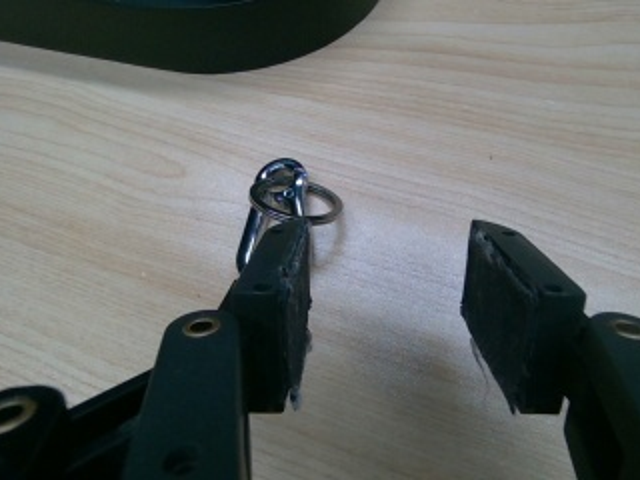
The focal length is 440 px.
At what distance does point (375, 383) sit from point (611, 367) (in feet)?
0.23

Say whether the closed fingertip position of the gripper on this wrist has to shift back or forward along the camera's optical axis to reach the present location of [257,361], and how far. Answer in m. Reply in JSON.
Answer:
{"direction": "back", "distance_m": 0.036}

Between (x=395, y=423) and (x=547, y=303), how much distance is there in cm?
6.2

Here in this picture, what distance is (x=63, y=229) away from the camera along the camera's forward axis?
0.517 ft

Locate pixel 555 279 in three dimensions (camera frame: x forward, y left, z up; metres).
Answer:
(0.070, -0.040, -0.007)

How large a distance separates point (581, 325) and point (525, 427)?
0.178 feet

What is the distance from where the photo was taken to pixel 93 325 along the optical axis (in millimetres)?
138

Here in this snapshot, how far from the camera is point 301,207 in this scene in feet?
0.47

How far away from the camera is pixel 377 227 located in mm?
143

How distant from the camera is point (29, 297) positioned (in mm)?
145

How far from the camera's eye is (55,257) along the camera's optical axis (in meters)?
0.15

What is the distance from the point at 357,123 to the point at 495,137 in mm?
52

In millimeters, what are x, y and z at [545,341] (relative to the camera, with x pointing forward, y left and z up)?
(69, -37, -17)

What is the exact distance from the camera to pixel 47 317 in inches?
5.55

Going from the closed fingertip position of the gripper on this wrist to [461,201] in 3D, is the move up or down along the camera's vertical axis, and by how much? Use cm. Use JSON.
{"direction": "up", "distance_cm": 2.0}

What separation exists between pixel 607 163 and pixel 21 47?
0.26 meters

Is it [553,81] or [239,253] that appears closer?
[239,253]

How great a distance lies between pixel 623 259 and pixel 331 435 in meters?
0.10

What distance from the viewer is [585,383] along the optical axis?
0.209ft

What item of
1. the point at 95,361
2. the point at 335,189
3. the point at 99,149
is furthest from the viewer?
the point at 99,149

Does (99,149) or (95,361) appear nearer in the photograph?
(95,361)

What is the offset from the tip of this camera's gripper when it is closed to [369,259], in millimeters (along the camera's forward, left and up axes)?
(26, 2, 0)

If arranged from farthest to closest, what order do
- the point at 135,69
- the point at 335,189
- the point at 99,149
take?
the point at 135,69
the point at 99,149
the point at 335,189

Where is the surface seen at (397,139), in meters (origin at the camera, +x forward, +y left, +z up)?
(0.160, -0.029, 0.038)

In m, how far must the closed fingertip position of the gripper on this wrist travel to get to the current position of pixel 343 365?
0.03

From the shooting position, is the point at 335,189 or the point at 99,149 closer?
the point at 335,189

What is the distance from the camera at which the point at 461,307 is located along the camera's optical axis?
0.12 metres
